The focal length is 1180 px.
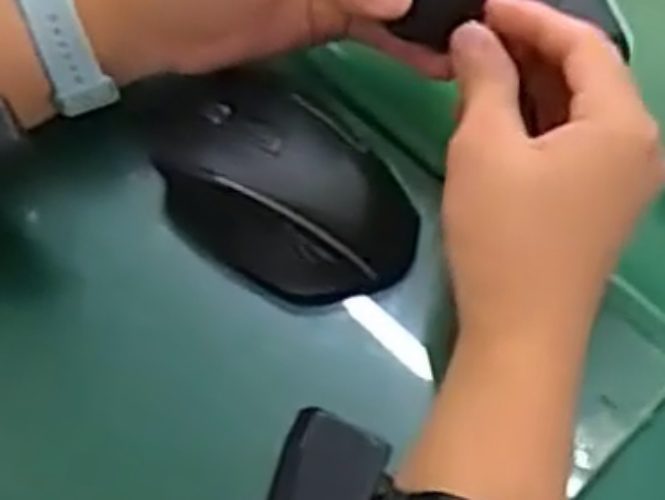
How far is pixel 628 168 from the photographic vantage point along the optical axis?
411 millimetres

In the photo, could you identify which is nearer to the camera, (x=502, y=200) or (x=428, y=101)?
(x=502, y=200)

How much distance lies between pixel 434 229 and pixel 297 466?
16.2 centimetres

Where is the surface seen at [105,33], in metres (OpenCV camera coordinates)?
(-0.096, -0.091, 0.501)

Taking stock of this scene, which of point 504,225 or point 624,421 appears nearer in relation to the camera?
point 504,225

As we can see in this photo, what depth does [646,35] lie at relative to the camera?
59.3 cm

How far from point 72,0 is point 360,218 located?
0.149m

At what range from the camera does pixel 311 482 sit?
0.387 m

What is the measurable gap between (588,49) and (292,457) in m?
0.186

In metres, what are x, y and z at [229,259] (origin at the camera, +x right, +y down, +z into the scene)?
(-0.043, 0.004, 0.498)

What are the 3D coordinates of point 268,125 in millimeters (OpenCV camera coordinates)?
(-26, -51, 485)

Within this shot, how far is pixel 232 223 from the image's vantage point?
49.2 cm

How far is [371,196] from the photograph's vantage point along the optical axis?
0.491m

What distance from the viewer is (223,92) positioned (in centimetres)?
50.6

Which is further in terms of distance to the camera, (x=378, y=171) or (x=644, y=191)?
(x=378, y=171)

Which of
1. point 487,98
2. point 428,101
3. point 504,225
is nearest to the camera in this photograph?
point 504,225

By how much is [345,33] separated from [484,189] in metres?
0.121

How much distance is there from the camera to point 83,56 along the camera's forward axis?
0.491 m

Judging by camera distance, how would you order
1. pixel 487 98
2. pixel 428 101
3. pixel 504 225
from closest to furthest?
1. pixel 504 225
2. pixel 487 98
3. pixel 428 101

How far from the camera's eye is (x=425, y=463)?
415 millimetres

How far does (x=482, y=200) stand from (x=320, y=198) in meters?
0.087

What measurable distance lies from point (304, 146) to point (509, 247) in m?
0.117

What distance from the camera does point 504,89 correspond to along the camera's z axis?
1.500ft
